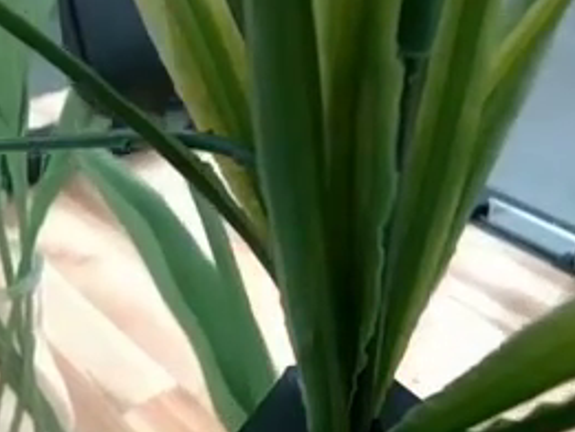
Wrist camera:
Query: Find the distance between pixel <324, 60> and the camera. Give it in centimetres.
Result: roughly 8.0 cm
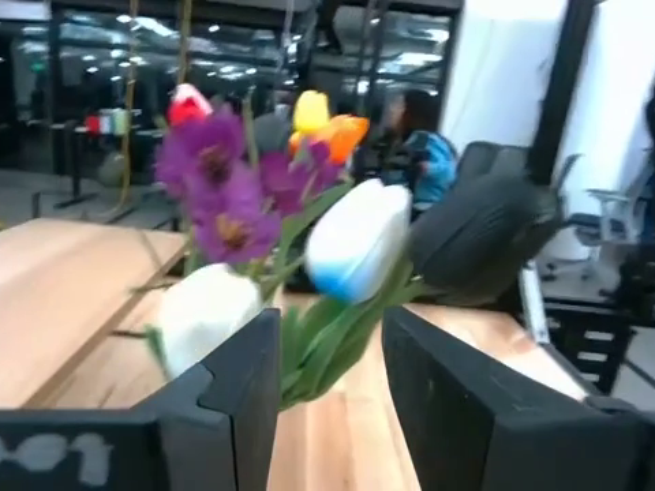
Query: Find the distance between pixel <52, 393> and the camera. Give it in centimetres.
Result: roughly 23.5 cm
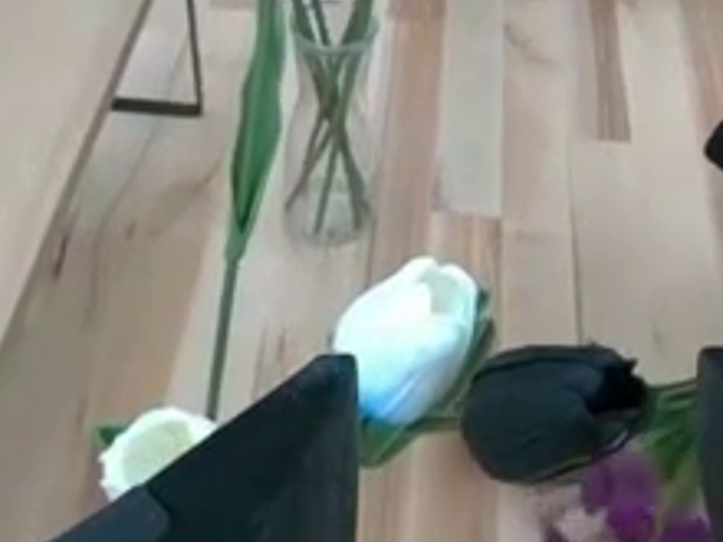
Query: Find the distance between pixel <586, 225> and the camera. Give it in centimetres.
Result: roughly 67.0 cm
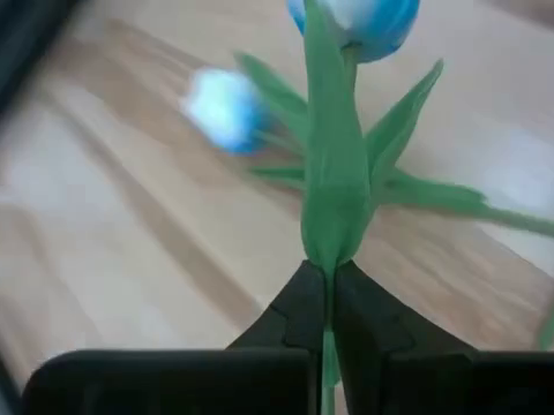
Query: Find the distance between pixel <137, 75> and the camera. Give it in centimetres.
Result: roughly 24.9 cm
